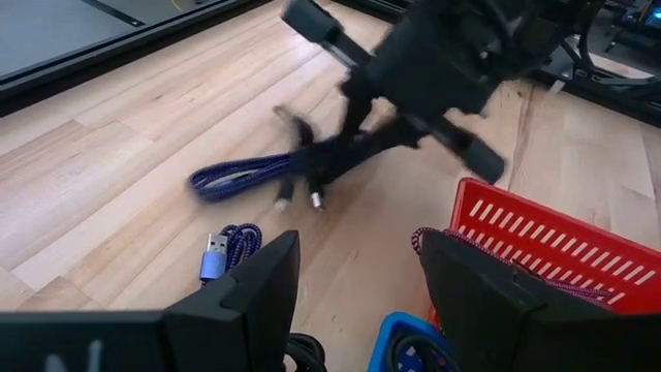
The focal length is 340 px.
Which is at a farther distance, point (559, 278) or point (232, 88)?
point (232, 88)

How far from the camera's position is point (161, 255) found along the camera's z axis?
8.45 inches

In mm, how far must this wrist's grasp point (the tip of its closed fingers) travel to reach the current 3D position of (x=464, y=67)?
115

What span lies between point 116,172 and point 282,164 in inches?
4.92

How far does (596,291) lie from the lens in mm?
224

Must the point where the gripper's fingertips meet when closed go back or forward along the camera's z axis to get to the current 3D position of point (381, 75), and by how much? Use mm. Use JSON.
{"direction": "forward", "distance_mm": 78}

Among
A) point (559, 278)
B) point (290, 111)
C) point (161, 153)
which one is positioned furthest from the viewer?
point (290, 111)

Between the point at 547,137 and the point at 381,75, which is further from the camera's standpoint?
the point at 547,137

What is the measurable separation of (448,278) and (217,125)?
26.8cm

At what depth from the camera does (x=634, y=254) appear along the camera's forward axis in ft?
0.681

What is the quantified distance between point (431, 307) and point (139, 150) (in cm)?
24.9

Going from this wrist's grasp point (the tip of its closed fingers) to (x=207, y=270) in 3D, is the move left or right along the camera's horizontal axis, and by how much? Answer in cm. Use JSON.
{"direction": "left", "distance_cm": 8.4}

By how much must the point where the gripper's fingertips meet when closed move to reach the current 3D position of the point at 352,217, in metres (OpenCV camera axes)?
(0.005, 0.002, 0.149)

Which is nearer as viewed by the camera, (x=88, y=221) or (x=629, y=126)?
(x=88, y=221)

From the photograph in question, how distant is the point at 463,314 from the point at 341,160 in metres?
0.182

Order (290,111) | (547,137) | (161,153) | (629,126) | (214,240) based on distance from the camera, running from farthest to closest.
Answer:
(629,126) → (547,137) → (290,111) → (161,153) → (214,240)

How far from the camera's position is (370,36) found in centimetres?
47.3

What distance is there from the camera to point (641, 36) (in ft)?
9.838

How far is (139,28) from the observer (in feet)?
1.163

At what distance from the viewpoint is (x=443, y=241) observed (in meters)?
0.093

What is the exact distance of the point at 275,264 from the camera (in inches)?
3.14

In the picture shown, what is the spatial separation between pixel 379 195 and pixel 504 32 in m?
0.144

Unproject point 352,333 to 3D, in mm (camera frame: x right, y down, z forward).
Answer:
(12, 87, 202)

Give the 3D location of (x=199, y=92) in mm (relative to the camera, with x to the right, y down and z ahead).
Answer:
(-132, -96, 330)

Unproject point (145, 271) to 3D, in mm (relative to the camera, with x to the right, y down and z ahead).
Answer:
(-117, 51, 206)

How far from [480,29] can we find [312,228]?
16.4 cm

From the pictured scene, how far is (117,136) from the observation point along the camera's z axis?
275 millimetres
